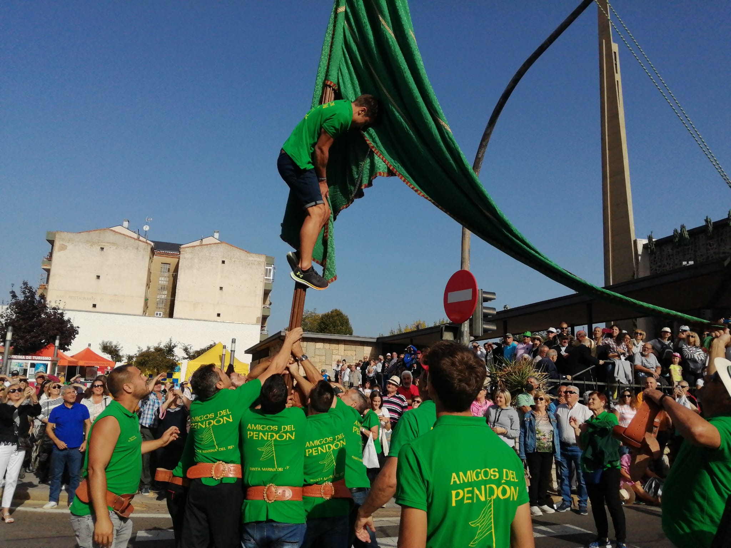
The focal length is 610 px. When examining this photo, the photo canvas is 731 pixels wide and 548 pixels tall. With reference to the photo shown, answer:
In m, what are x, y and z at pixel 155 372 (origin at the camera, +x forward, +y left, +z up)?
(49.84, 17.05, -7.98)

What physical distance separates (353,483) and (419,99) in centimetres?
294

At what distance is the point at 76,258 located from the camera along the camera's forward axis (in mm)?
61219

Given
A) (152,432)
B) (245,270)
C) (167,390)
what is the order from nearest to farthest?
(152,432) < (167,390) < (245,270)

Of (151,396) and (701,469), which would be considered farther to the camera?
(151,396)

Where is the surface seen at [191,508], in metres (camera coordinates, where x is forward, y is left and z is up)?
(4.35, 1.24, -1.66)

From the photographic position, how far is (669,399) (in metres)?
3.05

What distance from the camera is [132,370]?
15.2 feet

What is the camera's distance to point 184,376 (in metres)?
24.6

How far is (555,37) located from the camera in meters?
9.25

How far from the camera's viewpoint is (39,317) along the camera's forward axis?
1554 inches

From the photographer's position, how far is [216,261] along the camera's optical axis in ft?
217

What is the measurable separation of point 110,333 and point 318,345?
40.2 m

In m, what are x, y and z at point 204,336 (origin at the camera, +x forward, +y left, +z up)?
(61.00, 15.98, -6.26)

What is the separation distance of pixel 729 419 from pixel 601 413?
517 centimetres

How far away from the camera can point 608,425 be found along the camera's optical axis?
7582 mm

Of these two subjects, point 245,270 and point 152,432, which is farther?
point 245,270

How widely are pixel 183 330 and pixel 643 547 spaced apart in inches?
2223

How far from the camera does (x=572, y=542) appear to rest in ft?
25.4

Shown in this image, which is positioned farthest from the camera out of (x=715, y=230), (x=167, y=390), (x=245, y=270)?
(x=245, y=270)

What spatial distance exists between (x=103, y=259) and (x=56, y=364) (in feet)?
134

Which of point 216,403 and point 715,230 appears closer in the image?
point 216,403

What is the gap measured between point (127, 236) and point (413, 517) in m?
67.0
